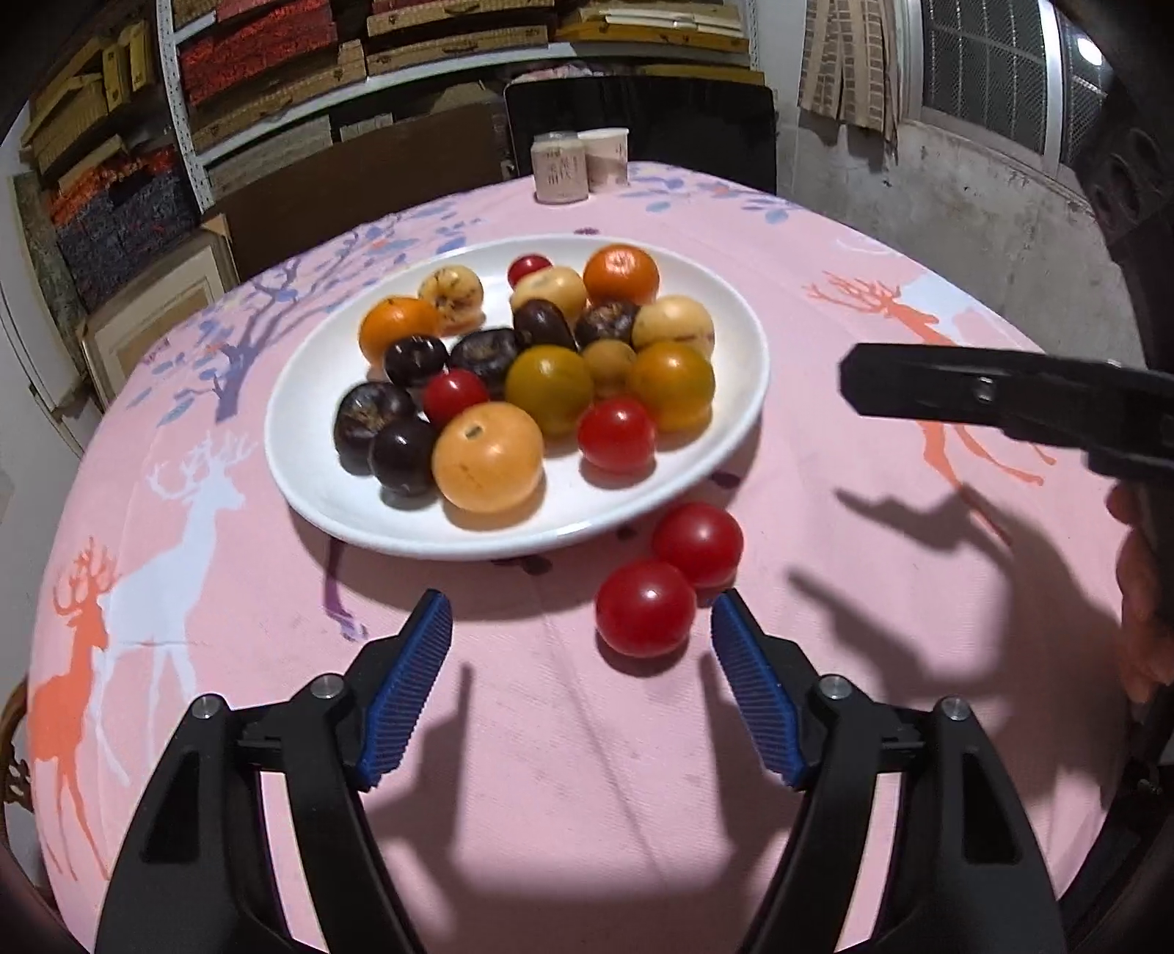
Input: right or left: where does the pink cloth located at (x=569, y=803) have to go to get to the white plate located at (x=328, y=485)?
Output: left
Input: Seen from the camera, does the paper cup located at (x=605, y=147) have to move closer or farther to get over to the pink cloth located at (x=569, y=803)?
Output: closer
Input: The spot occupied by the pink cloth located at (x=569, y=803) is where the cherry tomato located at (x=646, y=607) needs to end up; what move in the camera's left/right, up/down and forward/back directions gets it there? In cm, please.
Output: 2.2 to the left, then 5.9 down, then 1.6 back
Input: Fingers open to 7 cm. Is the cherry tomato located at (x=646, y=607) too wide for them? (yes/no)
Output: No
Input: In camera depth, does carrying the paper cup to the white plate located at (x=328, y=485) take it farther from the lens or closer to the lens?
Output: closer
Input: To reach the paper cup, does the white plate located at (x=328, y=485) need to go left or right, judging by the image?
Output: right
